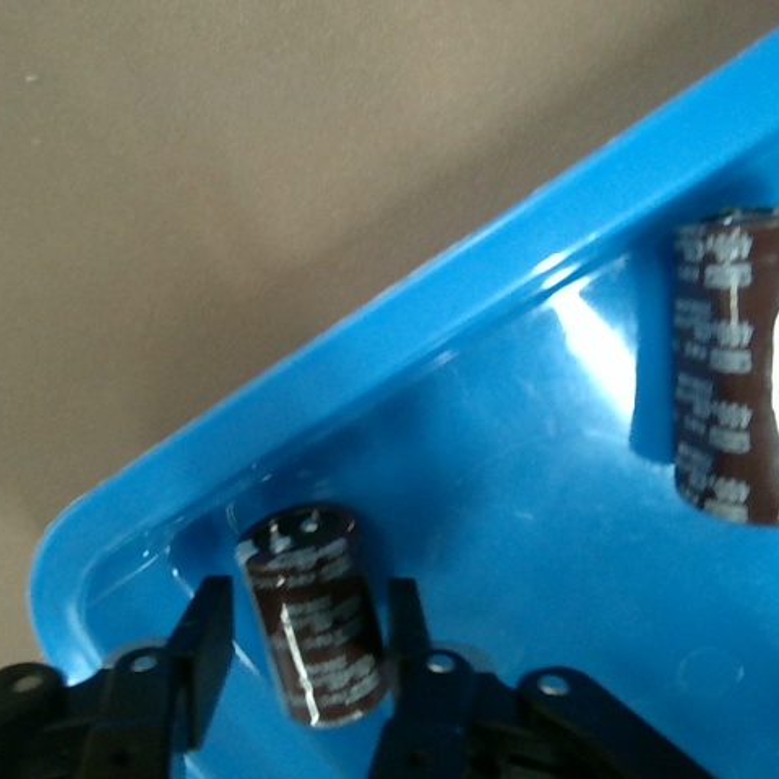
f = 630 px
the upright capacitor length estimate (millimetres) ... 52
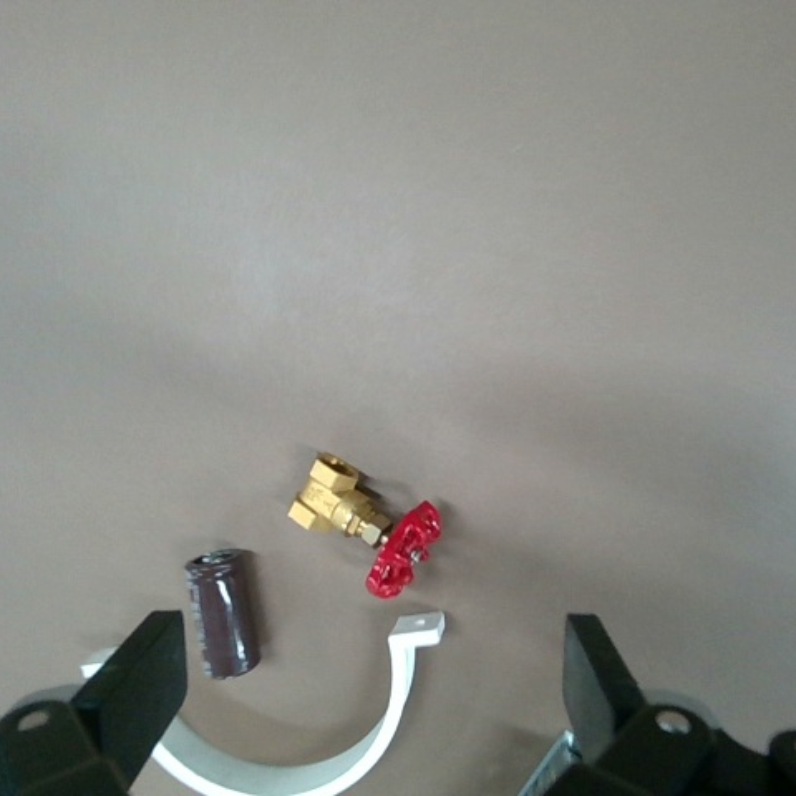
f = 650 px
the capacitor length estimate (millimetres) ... 65
